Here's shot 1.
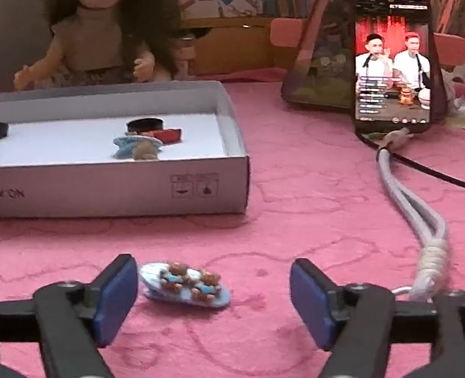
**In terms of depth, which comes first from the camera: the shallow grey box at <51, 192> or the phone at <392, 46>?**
the shallow grey box

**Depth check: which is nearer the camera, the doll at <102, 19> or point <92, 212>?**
point <92, 212>

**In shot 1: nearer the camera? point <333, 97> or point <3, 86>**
point <333, 97>

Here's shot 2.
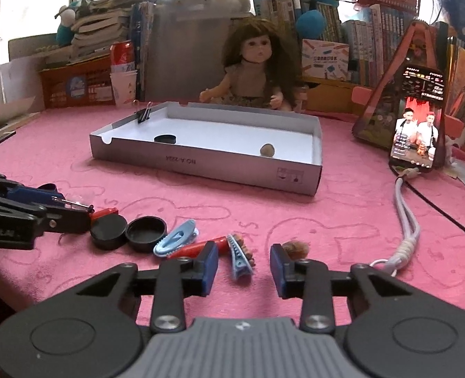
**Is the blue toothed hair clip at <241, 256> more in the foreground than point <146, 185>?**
yes

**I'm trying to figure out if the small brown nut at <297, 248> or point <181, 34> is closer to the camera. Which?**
the small brown nut at <297, 248>

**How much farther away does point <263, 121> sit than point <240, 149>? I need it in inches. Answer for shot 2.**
3.8 inches

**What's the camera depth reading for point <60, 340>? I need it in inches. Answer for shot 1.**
2.8 inches

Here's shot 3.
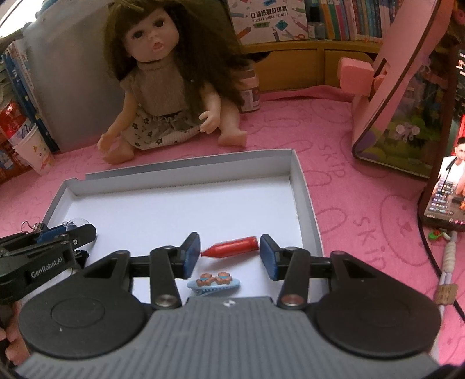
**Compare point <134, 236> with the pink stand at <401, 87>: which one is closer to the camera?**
the pink stand at <401, 87>

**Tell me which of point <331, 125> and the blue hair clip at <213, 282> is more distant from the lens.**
point <331, 125>

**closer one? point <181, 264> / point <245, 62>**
point <181, 264>

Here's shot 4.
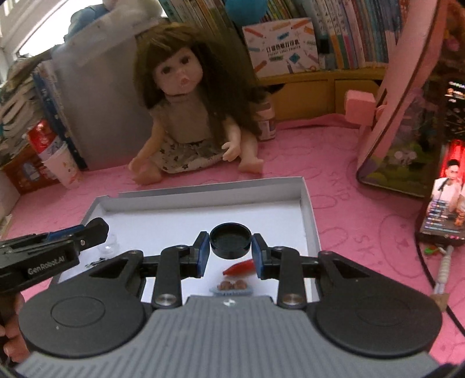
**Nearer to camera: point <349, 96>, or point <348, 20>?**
point <349, 96>

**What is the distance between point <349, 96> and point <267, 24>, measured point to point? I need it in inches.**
7.2 inches

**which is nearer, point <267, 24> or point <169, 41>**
point <169, 41>

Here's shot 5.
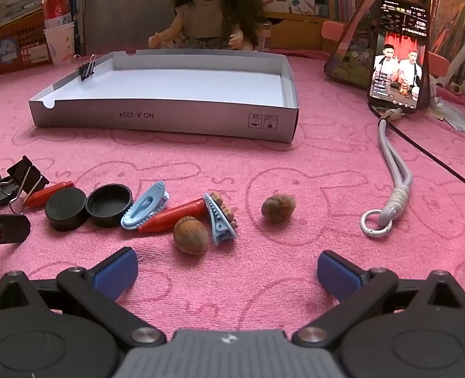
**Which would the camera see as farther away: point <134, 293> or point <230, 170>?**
point <230, 170>

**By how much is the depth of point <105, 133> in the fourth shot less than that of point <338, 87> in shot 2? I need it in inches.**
5.9 inches

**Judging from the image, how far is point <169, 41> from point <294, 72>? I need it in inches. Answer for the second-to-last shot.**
8.5 inches

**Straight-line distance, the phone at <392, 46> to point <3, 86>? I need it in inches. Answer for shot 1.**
21.1 inches

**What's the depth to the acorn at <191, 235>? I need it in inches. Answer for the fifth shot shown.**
6.2 inches

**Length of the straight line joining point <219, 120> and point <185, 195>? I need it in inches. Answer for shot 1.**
7.0 inches

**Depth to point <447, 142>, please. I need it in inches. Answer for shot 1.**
14.7 inches

